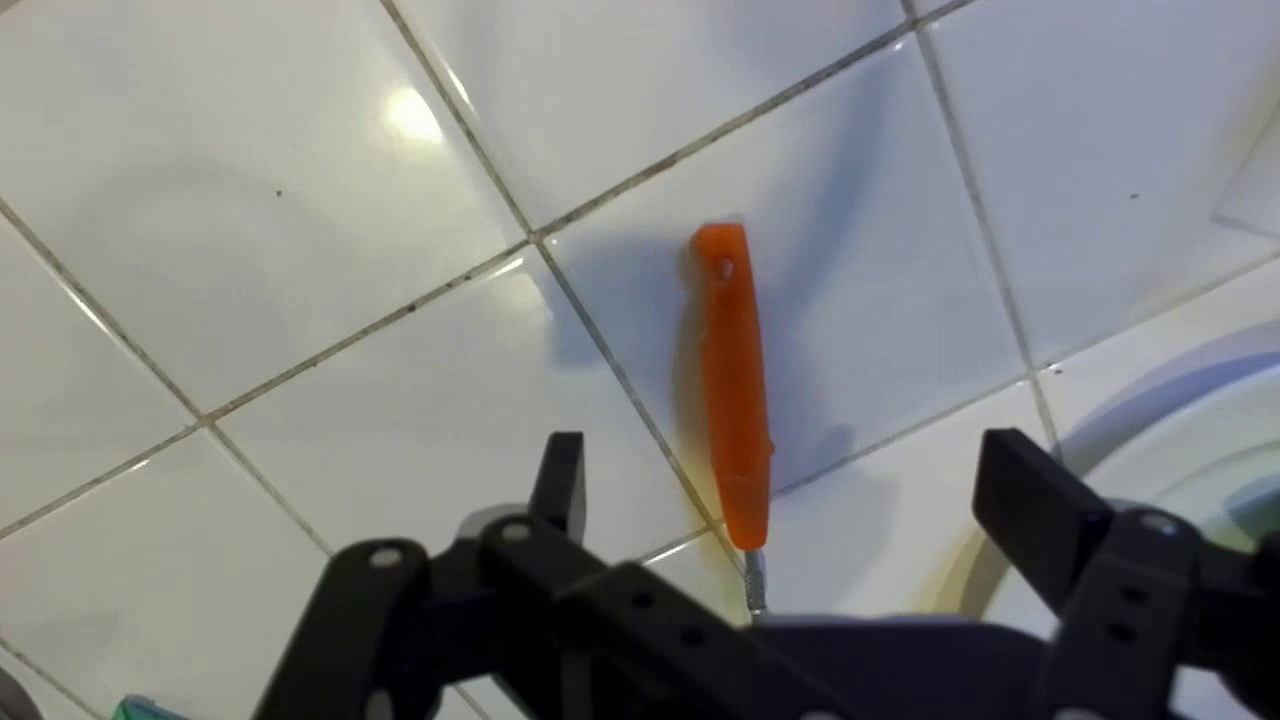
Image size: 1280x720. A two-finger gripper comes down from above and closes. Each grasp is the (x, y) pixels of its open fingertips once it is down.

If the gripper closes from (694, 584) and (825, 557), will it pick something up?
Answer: No

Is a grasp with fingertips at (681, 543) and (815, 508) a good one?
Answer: Yes

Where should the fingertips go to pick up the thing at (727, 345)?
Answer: [[686, 504], [803, 476]]

